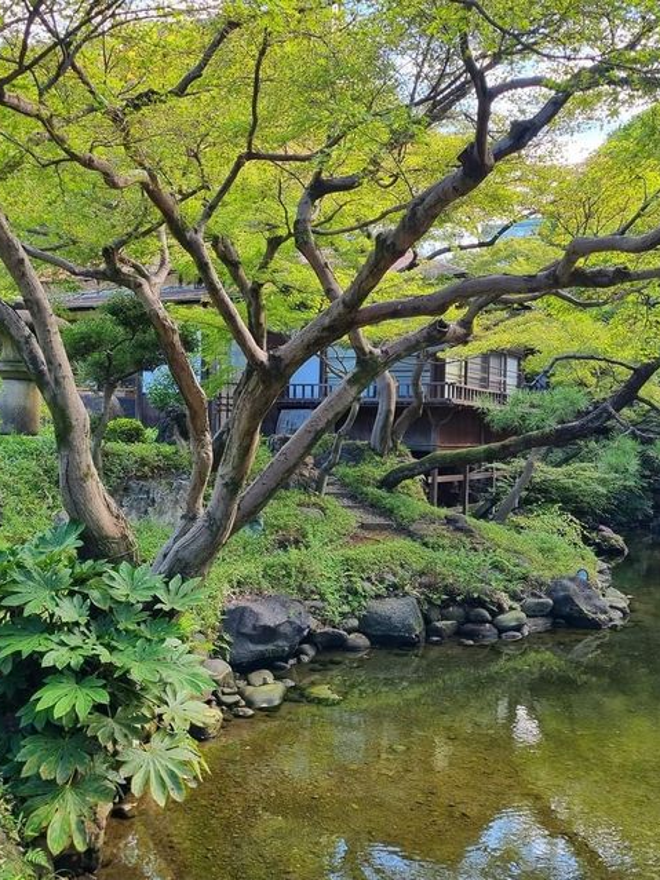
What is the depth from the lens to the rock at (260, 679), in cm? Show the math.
Edge pixels: (246, 680), (273, 675)
Real size across the view ≈ 32.3 cm
Apparent size = √((273 − 246)² + (680 − 675)²) = 27 px
Focal length ≈ 710 px
Depth = focal length × real size ÷ apparent size = 710 × 32.3 ÷ 27 = 849.4 cm
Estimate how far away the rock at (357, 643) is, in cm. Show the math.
Edge pixels: (344, 644), (371, 644)
Real size across the view ≈ 37.7 cm
Apparent size = 371 − 344 = 27 px
Depth = focal length × real size ÷ apparent size = 710 × 37.7 ÷ 27 = 991.4 cm
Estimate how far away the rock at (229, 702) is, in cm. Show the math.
Edge pixels: (218, 701), (244, 701)
Real size across the view ≈ 27.8 cm
Apparent size = 244 − 218 = 26 px
Depth = focal length × real size ÷ apparent size = 710 × 27.8 ÷ 26 = 759.2 cm
